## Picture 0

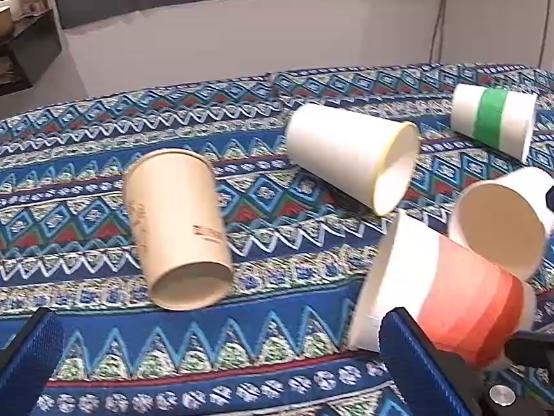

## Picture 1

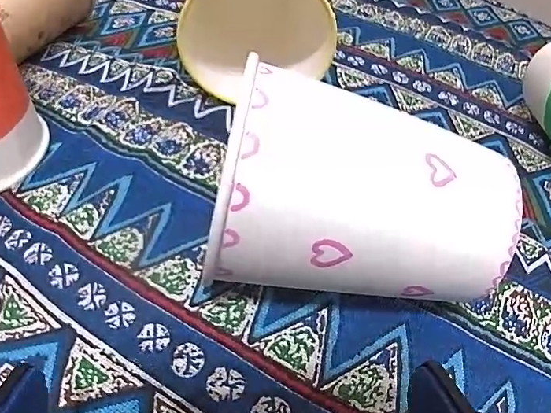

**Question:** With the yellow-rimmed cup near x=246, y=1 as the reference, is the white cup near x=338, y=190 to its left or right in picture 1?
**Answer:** Right

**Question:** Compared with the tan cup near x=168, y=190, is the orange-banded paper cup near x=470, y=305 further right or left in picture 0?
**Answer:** Right

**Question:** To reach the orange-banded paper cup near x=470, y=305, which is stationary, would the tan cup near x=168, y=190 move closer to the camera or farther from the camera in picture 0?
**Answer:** Closer

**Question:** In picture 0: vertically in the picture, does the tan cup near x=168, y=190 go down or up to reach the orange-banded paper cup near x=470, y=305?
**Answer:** Down

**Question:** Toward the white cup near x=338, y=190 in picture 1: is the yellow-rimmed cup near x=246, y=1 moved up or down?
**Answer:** Down

